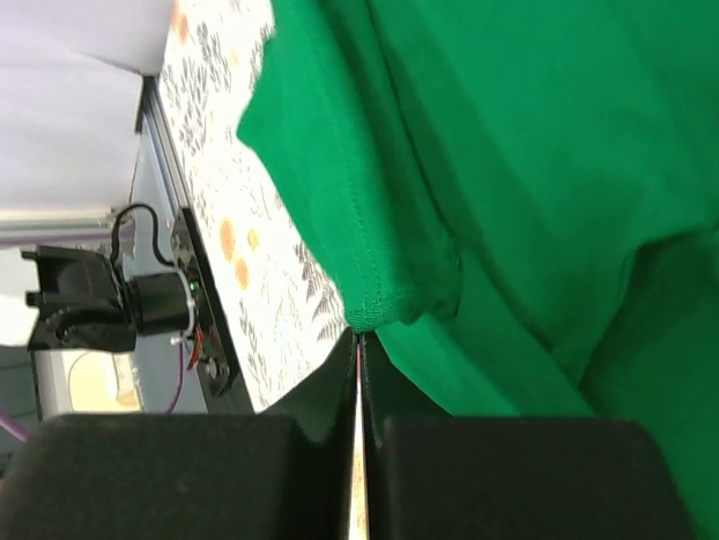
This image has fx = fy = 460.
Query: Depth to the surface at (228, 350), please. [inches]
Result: 16.3
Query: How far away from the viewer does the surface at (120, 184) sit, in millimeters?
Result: 694
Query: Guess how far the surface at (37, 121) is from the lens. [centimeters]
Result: 54.8
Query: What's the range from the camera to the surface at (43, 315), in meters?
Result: 0.356
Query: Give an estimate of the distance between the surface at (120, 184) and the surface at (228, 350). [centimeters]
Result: 42.4
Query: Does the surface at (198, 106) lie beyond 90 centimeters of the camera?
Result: No.
